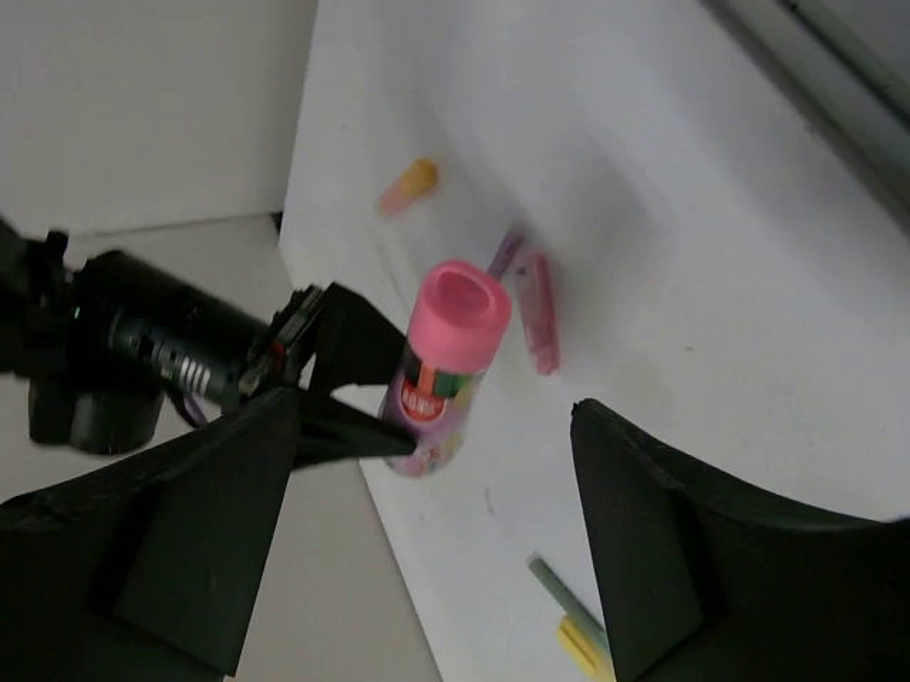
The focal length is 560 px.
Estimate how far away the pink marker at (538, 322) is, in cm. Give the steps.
True span ≈ 8.3 cm
Edges: (529, 254), (546, 374)
Span in pixels = sqrt((546 - 529)^2 + (374 - 254)^2) = 121 px
Depth = focal length * true span / span in pixels = 560 * 8.3 / 121 = 38.4 cm
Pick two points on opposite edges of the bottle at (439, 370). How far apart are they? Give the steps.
True span ≈ 3.7 cm
Edges: (403, 358), (478, 383)
Span in pixels = sqrt((478 - 403)^2 + (383 - 358)^2) = 79 px
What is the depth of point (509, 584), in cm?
50.9
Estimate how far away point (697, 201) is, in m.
0.277
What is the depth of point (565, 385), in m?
0.390
